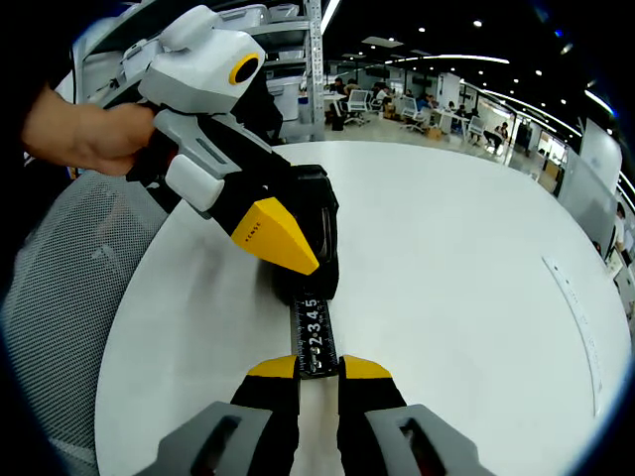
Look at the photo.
How wide is the black tape measure, for grasping purposes? I need it in centimetres.
Answer:
2.3 centimeters
